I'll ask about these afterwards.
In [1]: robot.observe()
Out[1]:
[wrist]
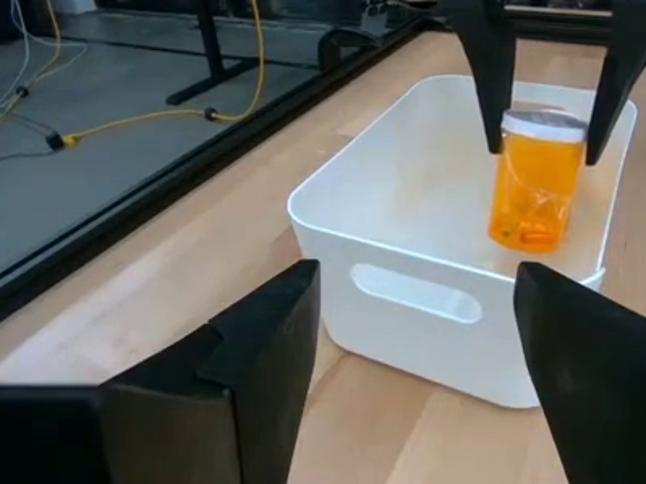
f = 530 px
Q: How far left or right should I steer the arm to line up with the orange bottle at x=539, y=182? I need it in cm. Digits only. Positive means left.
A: -7.1
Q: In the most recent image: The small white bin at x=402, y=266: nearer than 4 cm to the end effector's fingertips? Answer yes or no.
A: no
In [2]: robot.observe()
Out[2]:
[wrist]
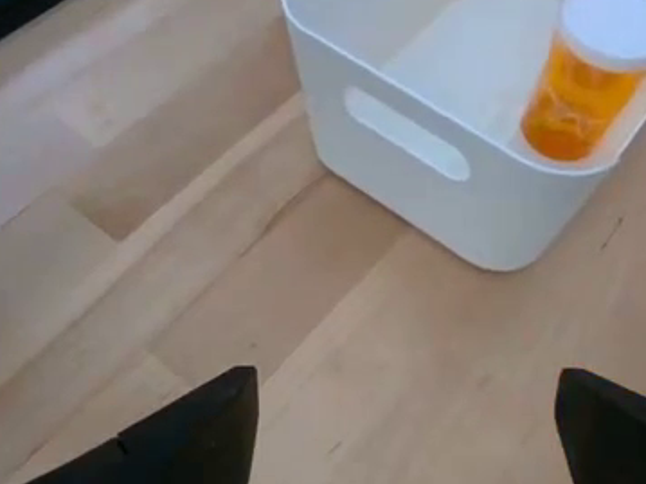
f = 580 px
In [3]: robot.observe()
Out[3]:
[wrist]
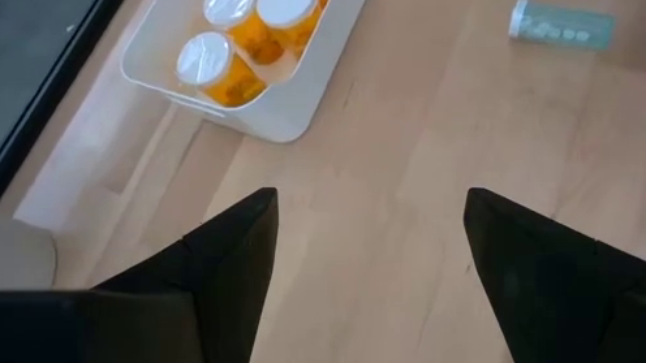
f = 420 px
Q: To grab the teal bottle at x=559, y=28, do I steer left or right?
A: right
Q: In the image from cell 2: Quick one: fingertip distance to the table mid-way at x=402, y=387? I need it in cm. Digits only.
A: 12.5
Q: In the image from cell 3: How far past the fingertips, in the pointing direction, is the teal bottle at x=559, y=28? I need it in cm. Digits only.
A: 20.9
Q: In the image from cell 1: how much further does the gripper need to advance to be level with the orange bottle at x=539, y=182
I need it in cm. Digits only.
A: 14.8
